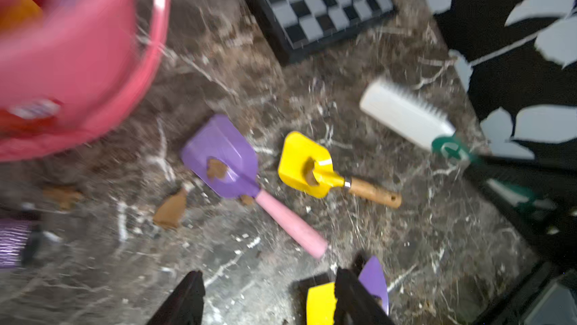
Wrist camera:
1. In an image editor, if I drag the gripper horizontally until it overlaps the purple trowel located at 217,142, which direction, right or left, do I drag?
left
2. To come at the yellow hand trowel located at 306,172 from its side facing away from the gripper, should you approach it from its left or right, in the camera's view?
right
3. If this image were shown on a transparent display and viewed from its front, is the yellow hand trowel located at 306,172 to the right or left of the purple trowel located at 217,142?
right
